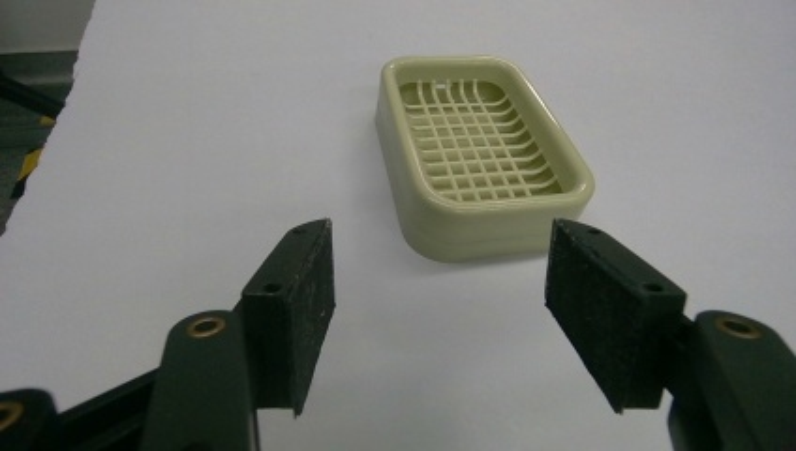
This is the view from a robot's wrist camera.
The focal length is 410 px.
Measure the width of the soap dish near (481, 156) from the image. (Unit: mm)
92 mm.
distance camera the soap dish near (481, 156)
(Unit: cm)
22.0 cm.
